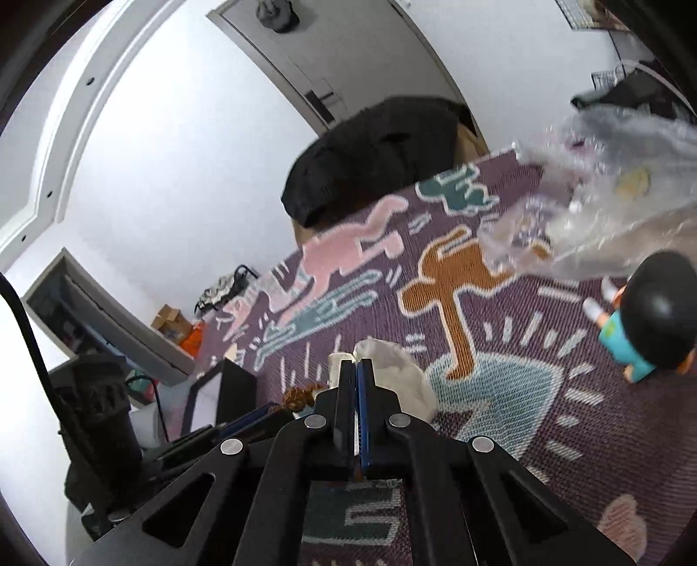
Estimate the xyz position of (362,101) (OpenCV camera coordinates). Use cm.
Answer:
(5.7, -113.5, 122.7)

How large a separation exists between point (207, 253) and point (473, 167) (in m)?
2.02

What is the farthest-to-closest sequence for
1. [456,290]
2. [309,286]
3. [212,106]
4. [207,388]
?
[212,106] → [309,286] → [207,388] → [456,290]

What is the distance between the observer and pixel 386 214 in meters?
0.41

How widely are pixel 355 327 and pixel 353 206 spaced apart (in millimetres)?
390

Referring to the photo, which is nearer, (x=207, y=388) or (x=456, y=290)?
(x=456, y=290)

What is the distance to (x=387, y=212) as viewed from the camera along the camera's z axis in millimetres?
403

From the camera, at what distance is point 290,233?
1801 mm

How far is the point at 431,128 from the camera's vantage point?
455mm

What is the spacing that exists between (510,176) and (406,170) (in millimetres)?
247

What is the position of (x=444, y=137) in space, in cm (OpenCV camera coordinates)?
(18.7, -32.8, 44.9)

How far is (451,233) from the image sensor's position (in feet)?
1.03

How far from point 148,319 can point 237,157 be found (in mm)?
2034

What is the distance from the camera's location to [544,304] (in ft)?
0.60

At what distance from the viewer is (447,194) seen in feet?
1.18

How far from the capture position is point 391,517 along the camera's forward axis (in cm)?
14.8

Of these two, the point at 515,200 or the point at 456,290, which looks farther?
the point at 515,200
